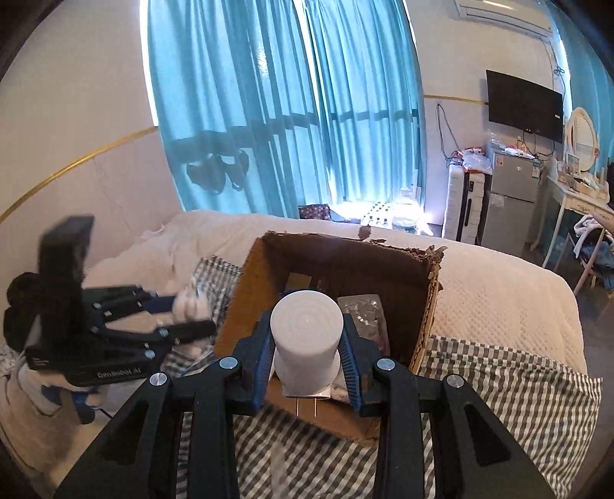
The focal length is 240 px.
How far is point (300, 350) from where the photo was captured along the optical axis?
9.7 centimetres

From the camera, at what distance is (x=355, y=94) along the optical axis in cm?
163.0

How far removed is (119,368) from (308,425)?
30.7 cm

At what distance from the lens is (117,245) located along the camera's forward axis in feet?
2.424

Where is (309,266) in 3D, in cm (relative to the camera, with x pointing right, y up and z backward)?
(0.7, -1.6, -40.3)

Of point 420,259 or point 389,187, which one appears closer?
point 420,259

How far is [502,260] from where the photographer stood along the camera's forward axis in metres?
0.419

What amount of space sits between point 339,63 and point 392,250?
81.18 inches

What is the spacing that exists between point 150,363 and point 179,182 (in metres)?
1.081

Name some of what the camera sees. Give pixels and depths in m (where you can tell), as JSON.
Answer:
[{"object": "small fridge", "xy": [510, 195]}, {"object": "figurine", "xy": [188, 303], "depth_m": 0.191}, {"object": "white cylindrical plug-in light", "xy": [306, 341], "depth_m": 0.099}, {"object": "dressing table", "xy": [574, 195]}, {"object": "grey-and-white checked sheet", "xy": [499, 388]}]

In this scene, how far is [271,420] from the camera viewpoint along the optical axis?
1.067 feet

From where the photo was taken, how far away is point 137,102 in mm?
632

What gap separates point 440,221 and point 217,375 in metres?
2.133

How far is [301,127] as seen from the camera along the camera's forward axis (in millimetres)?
1635

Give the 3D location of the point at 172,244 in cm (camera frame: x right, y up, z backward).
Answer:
(-43.4, 4.3, -68.6)

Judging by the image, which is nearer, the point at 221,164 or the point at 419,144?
the point at 221,164

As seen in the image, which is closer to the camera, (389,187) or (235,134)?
(235,134)

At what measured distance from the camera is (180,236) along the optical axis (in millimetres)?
731
